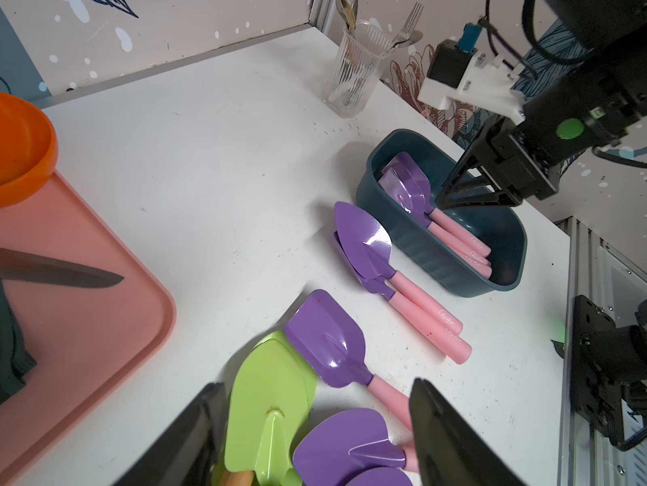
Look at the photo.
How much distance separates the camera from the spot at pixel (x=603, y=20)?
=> 15.5 centimeters
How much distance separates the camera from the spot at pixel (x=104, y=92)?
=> 34.6 centimeters
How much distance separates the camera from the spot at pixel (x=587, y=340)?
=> 41.5 centimeters
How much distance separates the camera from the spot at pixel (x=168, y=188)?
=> 31.5 centimeters
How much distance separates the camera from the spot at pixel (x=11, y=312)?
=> 21.3 centimeters
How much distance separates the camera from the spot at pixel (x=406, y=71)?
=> 64.0 centimeters
